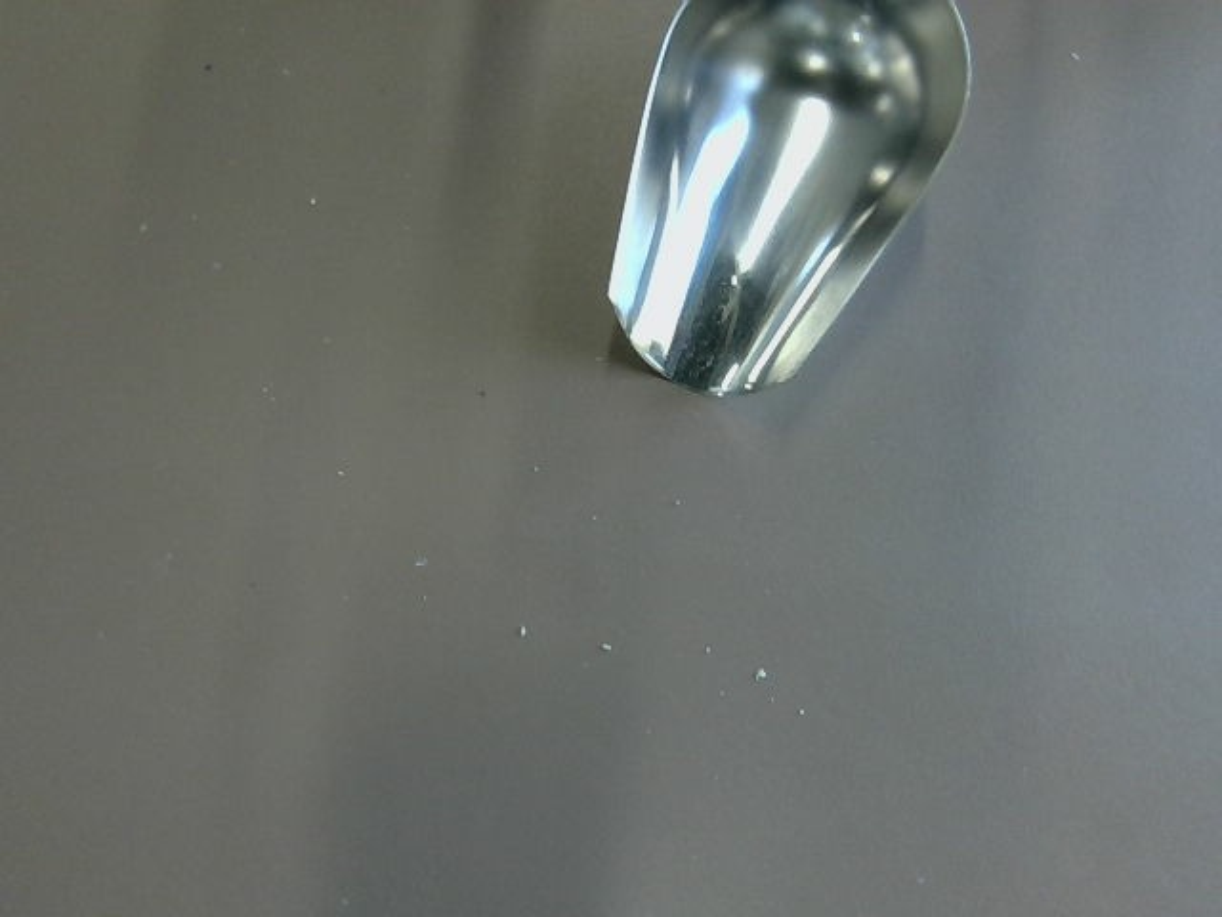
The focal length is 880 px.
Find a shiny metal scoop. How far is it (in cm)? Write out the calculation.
Pixel: (799, 125)
Edges: (637, 153), (906, 213)
Size in pixels = √((906 − 637)² + (213 − 153)²) = 276 px
Physical size ≈ 8.9 cm
Depth = focal length × physical size / size in pixels = 880 × 8.9 / 276 = 28.4 cm
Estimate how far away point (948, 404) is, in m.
0.301
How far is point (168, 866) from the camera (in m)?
0.298
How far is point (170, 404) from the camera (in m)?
0.319
